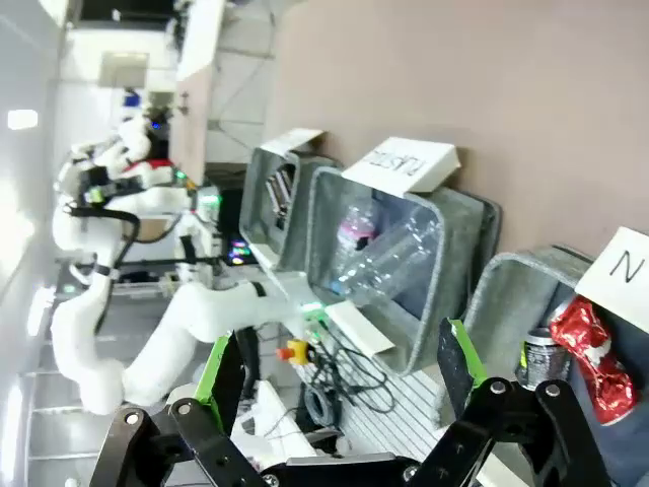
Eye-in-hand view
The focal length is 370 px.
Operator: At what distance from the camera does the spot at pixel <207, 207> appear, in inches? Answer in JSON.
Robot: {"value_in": 74.4}
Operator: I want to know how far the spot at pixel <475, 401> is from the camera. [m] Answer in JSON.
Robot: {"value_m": 0.096}
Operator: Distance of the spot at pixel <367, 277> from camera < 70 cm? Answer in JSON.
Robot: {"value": true}
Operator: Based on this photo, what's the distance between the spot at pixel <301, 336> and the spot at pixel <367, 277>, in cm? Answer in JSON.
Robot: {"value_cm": 54.4}
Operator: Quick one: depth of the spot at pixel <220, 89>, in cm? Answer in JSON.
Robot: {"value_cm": 239.7}
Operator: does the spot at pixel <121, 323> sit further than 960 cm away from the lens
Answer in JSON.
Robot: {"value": false}
